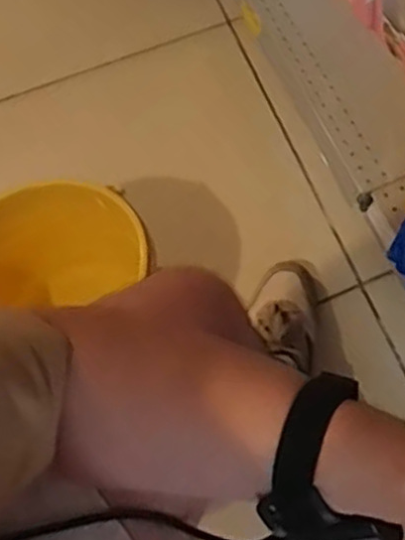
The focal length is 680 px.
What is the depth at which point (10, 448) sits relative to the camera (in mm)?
333

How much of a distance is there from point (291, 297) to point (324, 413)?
608mm

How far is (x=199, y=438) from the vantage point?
372 mm

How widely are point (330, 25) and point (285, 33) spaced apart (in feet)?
0.255

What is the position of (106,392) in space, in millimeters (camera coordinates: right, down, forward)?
(-49, 63, 386)

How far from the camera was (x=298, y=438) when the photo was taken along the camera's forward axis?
14.01 inches

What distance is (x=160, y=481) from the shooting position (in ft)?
1.255

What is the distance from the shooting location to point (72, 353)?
387 mm

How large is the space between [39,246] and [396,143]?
1.739 feet

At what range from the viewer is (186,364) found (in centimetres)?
39.2

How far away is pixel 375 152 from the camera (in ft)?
3.029

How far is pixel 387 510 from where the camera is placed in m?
0.349

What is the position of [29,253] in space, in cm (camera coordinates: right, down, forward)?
(-24.3, -2.9, 102.6)

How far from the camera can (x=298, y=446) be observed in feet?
1.168

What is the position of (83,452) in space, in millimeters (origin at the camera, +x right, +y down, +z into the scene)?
(-60, 94, 392)
